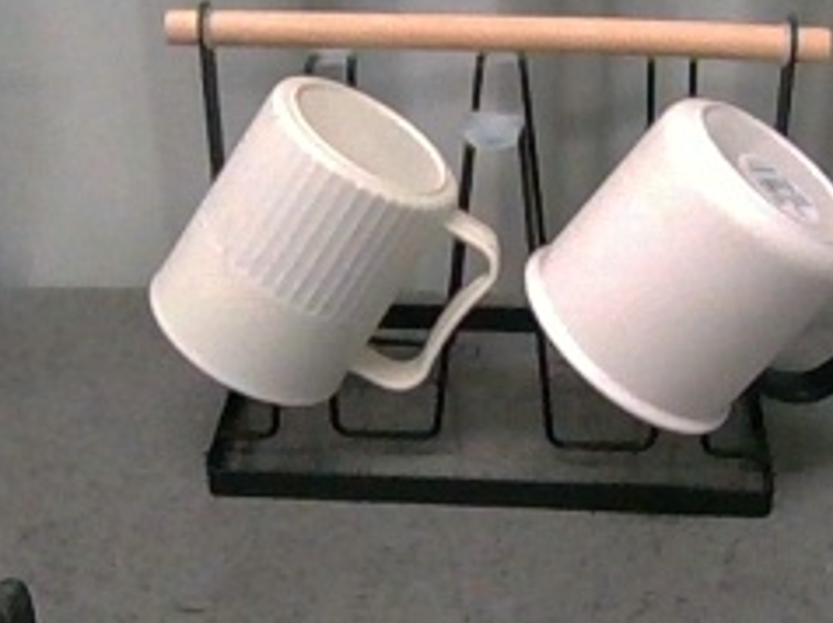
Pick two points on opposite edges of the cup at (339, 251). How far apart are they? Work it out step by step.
Actual span ≈ 11.6 cm
Endpoints: (247, 395), (418, 130)
Span in pixels = √((418 - 247)² + (395 - 130)²) = 315 px
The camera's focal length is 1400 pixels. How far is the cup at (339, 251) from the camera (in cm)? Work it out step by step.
Distance from the camera = focal length × actual span / span in pixels = 1400 × 11.6 / 315 = 51.6 cm
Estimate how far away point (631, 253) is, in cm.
47.6
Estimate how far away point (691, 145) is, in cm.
46.7
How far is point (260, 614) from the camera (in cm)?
50.3
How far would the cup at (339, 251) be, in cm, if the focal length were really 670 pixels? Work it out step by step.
Distance from the camera = focal length × actual span / span in pixels = 670 × 11.6 / 315 = 24.7 cm
